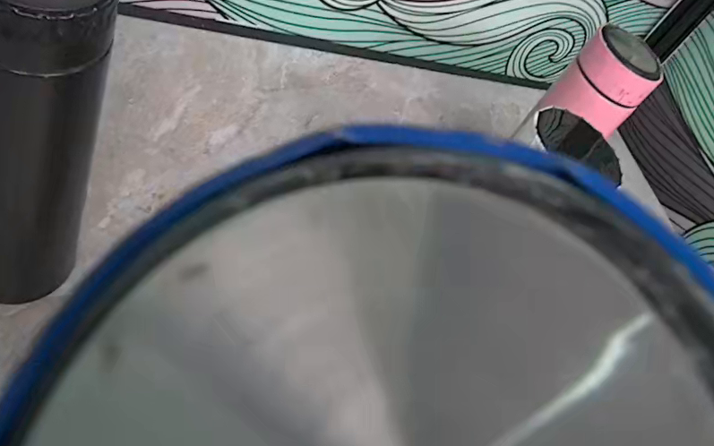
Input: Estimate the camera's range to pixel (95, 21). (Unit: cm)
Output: The distance between the camera and pixel (95, 21) comes out to 25.5 centimeters.
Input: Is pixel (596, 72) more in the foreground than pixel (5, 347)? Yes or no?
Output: No.
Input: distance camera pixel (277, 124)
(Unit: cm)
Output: Pixel (277, 124) lies at roughly 57.2 centimeters from the camera.
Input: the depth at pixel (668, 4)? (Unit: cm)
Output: From where the picture was taken, pixel (668, 4) is about 79.4 centimeters away.
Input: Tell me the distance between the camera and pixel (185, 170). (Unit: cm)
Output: From the lens, pixel (185, 170) is about 50.5 centimeters away.
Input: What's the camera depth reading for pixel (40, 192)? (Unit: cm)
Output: The depth of pixel (40, 192) is 32.4 centimeters.
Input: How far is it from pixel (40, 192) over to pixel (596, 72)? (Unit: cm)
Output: Measured in 3D, the distance from pixel (40, 192) to pixel (596, 72) is 38.9 centimeters.
